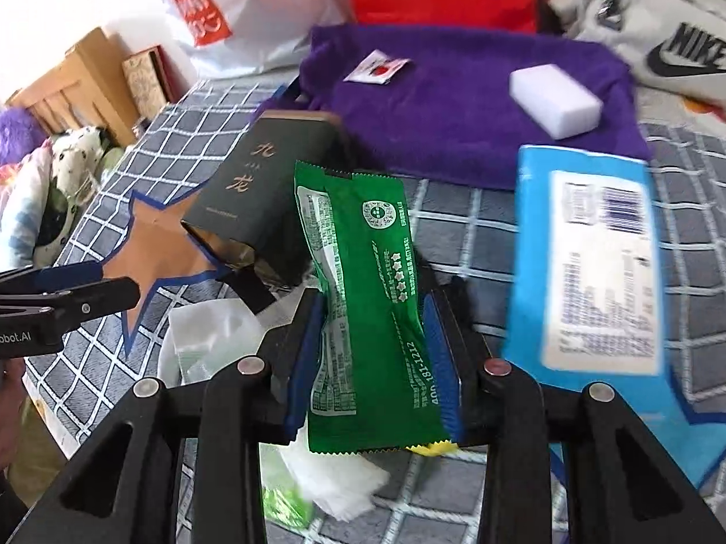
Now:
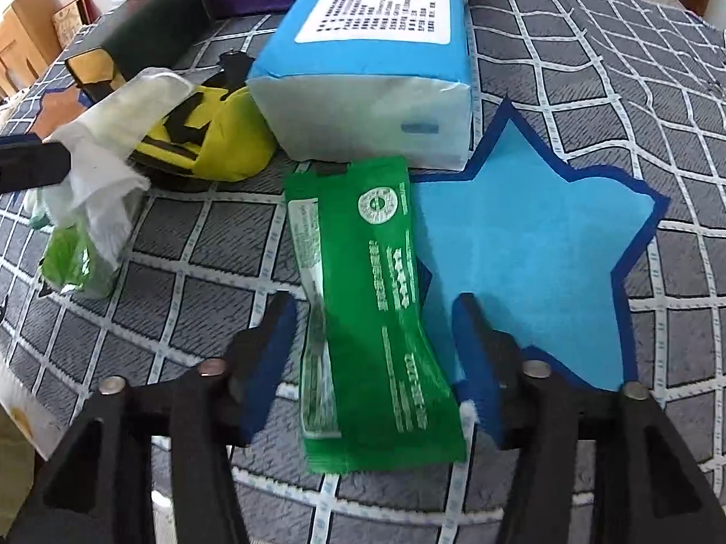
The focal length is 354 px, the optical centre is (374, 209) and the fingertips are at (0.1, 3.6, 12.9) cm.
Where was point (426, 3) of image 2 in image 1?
[643, 305]
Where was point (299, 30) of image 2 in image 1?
[542, 340]
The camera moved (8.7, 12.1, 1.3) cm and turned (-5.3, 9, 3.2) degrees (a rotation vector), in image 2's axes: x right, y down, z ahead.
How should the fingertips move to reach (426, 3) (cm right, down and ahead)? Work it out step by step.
Same point in image 1: (643, 305)
Lens distortion: too large to triangulate
Depth ~ 14.1 cm
Right of the camera ~ 2.4 cm
Down from the camera ~ -9.4 cm
Offset = (right, down, depth) - fingertips = (2.4, -9.4, 14.1) - (0.1, 3.6, 12.9) = (2.3, -13.0, 1.2) cm
Would the fingertips close on that exact spot? no
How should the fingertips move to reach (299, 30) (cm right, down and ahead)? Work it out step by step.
Same point in image 1: (542, 340)
Lens distortion: too large to triangulate
Depth ~ 13.9 cm
Right of the camera ~ -3.3 cm
Down from the camera ~ -7.9 cm
Offset = (right, down, depth) - fingertips = (-3.3, -7.9, 13.9) - (0.1, 3.6, 12.9) = (-3.4, -11.5, 1.0) cm
Would the fingertips close on that exact spot? no
